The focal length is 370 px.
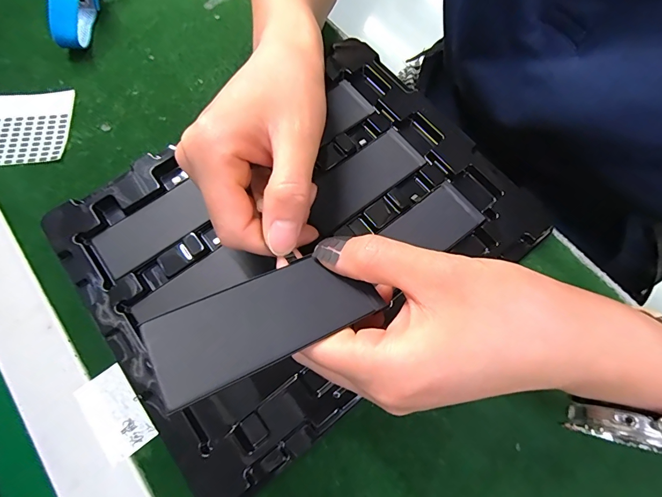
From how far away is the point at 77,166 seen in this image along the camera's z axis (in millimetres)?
276

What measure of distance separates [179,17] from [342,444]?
363 millimetres

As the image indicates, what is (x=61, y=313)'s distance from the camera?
240 millimetres

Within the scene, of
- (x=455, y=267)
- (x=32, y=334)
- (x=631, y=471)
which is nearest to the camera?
(x=455, y=267)

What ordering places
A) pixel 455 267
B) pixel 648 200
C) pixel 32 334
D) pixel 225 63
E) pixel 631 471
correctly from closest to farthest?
pixel 455 267, pixel 631 471, pixel 32 334, pixel 648 200, pixel 225 63

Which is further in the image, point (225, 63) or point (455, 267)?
point (225, 63)

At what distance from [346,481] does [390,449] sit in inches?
1.17

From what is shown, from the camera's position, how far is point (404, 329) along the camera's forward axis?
5.73 inches

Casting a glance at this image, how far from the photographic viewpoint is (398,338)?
0.468 feet

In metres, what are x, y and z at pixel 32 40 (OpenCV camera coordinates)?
(-0.254, -0.177, 0.319)

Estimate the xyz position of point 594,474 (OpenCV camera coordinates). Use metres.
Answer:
(0.144, 0.124, 0.206)

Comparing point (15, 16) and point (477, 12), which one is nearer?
point (477, 12)

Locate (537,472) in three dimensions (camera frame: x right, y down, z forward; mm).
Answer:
(114, 124, 208)

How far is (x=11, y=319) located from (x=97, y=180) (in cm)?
10.6

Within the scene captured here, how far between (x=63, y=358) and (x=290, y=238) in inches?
6.65

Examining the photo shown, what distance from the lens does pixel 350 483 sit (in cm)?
20.7

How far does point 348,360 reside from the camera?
0.14 m

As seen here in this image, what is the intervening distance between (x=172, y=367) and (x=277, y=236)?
6.9 centimetres

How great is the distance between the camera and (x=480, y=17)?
0.771 feet

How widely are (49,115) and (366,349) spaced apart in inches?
12.10

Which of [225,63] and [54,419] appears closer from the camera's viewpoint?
[54,419]

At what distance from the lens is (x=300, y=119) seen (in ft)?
0.58

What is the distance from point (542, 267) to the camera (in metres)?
0.25
